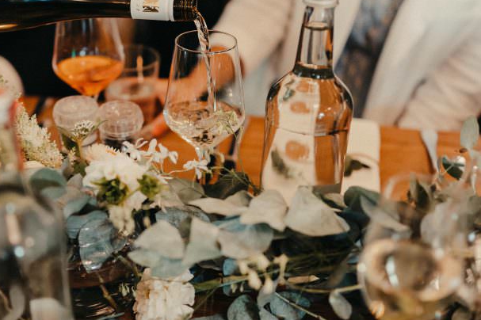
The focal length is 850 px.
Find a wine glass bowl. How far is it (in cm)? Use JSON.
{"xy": [205, 90], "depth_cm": 73.7}
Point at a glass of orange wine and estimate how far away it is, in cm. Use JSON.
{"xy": [88, 54], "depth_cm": 98.7}
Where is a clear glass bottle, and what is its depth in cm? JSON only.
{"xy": [308, 108], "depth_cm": 68.7}
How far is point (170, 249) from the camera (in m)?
0.59
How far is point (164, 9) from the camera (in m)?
0.73
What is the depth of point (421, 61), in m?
1.29
